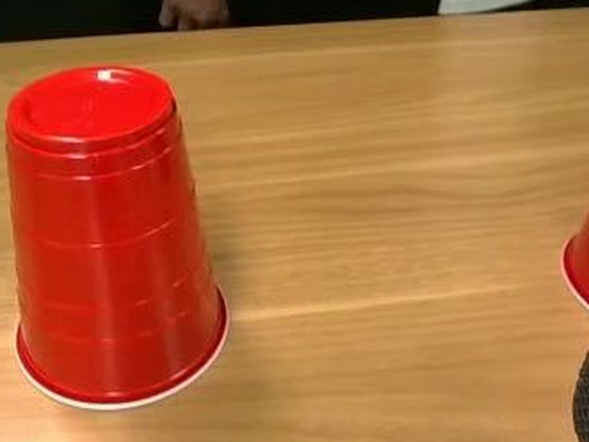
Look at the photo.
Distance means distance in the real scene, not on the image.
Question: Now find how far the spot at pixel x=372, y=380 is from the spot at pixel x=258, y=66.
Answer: Straight line: 0.311 metres.

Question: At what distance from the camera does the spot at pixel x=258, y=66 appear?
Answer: Approximately 0.540 metres.

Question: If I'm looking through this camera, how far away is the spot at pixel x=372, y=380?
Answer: About 0.298 metres from the camera.

